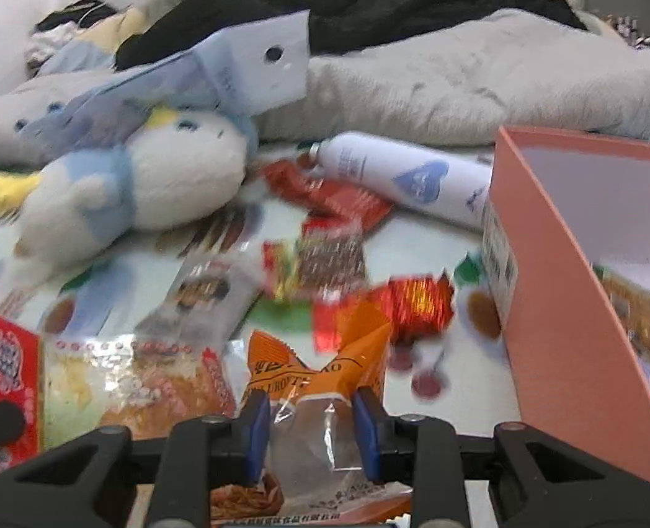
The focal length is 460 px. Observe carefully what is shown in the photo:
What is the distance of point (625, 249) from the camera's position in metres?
0.354

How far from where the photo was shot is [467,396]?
0.886ft

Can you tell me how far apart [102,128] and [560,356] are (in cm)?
42.4

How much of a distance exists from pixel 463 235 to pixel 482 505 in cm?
26.3

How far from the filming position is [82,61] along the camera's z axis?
1020 millimetres

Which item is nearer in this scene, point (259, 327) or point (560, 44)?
point (259, 327)

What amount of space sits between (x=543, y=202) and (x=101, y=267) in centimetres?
36.8

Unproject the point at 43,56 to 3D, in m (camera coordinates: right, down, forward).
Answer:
(-1.072, -0.826, 1.409)

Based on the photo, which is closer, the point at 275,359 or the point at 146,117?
the point at 275,359

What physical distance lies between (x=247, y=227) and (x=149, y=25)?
44.04 inches

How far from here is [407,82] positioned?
54.5cm

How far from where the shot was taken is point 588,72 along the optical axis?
20.98 inches

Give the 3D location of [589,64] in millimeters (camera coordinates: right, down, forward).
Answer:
(400, -305, 566)

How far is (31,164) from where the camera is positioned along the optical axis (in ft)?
1.890

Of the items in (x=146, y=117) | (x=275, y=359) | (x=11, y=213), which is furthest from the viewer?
(x=11, y=213)

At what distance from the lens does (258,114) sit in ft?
1.773

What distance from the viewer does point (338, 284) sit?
0.351 meters
